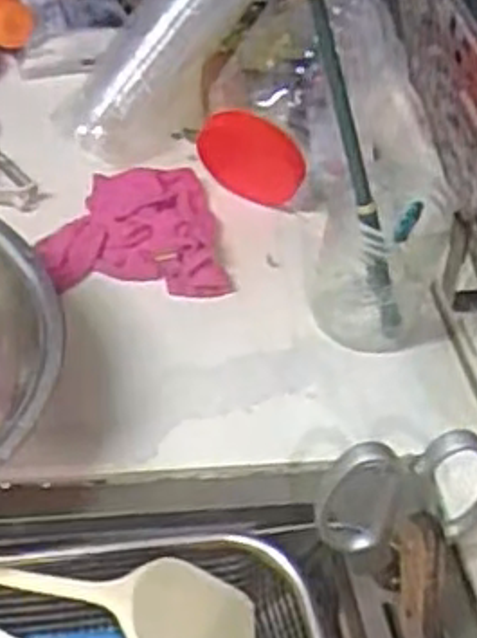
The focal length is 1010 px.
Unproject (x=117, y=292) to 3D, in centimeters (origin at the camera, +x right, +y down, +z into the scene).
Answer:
(-9.0, -1.9, 74.8)

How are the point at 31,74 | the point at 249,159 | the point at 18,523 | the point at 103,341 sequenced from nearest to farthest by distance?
the point at 18,523 → the point at 103,341 → the point at 249,159 → the point at 31,74

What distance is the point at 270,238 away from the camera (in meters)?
0.844

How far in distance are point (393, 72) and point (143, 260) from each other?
1.032 ft

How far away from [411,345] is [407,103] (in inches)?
9.68

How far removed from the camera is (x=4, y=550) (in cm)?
61.9

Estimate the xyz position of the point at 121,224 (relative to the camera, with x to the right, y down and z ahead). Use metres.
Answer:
(-0.092, -0.074, 0.787)

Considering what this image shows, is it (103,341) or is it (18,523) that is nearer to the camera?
(18,523)

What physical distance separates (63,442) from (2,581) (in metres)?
0.098

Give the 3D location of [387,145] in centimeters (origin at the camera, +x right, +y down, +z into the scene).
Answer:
(13.2, -15.5, 91.4)

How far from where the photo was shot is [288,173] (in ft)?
2.742

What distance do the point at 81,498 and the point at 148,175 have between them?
11.66 inches

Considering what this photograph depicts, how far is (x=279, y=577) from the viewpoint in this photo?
64.3cm

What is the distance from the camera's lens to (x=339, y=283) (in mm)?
709

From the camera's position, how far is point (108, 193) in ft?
2.638

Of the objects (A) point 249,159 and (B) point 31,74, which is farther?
(B) point 31,74

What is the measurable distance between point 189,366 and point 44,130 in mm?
284

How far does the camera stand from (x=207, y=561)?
0.640 m

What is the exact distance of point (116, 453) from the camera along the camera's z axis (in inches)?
25.74

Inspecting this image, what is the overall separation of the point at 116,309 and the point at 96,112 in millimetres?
191

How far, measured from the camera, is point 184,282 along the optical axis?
767mm

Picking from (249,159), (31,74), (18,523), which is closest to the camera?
(18,523)
